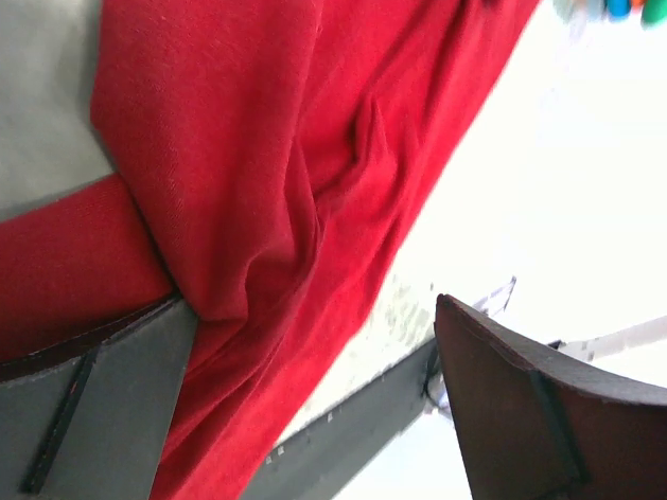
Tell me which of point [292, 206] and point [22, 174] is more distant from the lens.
Point [292, 206]
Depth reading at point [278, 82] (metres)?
Approximately 0.129 m
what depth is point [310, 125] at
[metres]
Approximately 0.166 m
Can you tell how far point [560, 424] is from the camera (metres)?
Approximately 0.067 m
